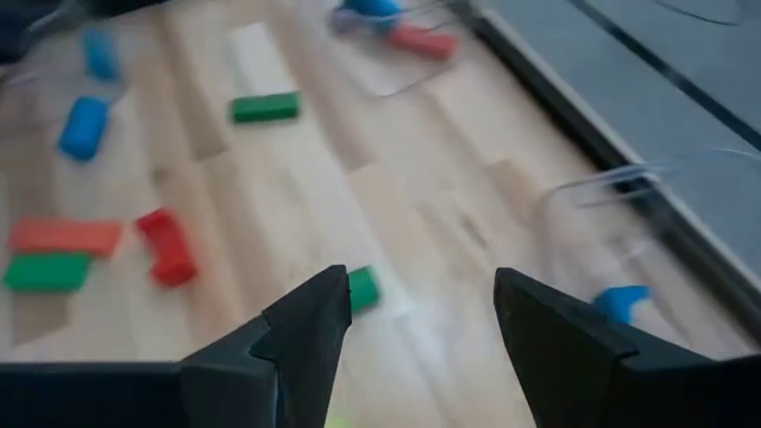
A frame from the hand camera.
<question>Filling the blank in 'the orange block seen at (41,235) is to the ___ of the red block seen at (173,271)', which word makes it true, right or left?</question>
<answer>left</answer>
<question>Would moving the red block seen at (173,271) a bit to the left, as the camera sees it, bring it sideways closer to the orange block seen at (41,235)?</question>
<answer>yes</answer>
